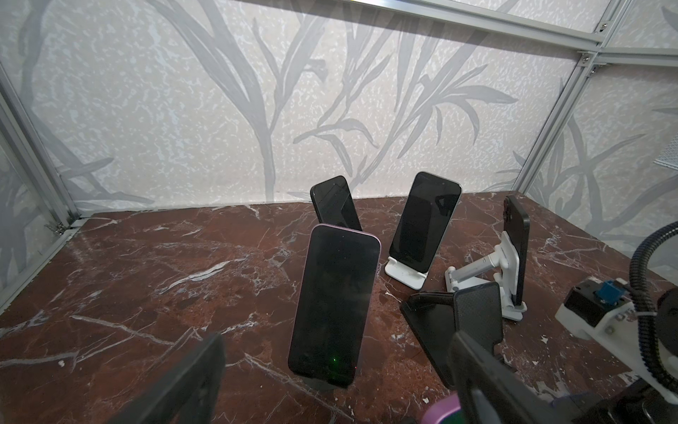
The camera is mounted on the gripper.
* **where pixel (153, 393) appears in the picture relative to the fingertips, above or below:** Below.
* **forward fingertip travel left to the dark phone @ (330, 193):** 24 centimeters.
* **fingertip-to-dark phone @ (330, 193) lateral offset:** Left by 1 centimeter.
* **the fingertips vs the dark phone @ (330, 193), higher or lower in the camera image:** Lower.
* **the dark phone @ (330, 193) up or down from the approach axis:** It's down in the gripper's frame.
